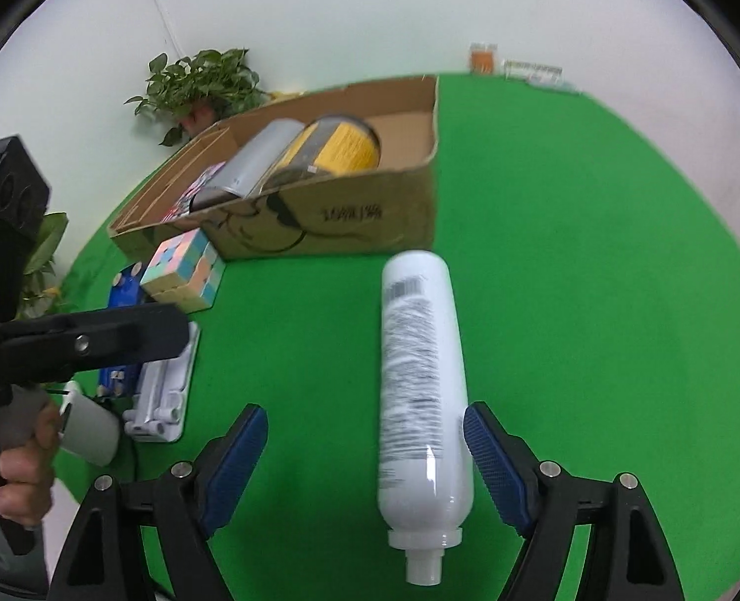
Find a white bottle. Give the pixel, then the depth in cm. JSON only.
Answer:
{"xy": [423, 376], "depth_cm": 15.6}

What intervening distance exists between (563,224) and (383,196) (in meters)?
0.189

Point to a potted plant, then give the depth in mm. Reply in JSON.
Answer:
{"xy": [199, 83], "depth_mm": 709}

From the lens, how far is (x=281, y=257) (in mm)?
307

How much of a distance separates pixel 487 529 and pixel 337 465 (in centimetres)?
10.5

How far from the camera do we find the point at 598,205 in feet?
0.884

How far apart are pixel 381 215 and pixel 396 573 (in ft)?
0.856

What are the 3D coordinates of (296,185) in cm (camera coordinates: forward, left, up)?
(23.3, 5.9, 9.5)

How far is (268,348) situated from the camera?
242mm

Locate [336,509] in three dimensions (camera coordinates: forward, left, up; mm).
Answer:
(159, 21, -131)

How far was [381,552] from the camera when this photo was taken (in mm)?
136

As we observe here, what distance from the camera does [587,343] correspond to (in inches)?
7.29

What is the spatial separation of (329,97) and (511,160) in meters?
0.344

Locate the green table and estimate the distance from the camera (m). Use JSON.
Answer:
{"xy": [586, 276], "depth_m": 0.218}

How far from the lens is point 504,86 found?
1.962 ft

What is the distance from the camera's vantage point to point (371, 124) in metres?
0.472

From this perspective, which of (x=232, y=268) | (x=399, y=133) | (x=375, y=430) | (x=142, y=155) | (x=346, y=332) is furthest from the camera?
(x=142, y=155)

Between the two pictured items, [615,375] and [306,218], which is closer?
[615,375]

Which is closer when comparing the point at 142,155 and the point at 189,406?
the point at 189,406

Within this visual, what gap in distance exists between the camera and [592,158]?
13.16 inches
